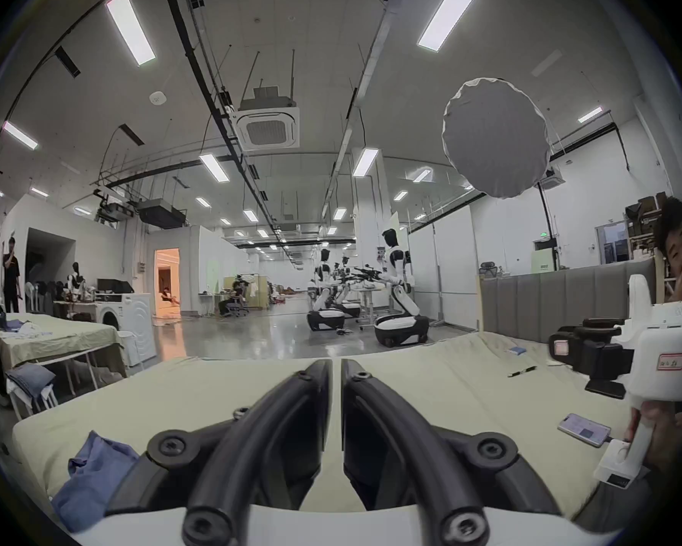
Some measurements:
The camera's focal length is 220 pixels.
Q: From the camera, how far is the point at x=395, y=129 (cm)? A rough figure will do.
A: Maybe 533 cm.
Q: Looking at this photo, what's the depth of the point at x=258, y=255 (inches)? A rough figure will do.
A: Roughly 311 in from the viewpoint.
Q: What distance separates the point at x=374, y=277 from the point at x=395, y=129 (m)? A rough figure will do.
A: Somewhere around 5.15 m.
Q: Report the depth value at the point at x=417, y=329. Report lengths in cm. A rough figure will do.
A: It's 264 cm away.
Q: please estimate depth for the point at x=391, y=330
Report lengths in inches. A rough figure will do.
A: Its depth is about 104 in.
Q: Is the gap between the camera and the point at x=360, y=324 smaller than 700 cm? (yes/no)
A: Yes
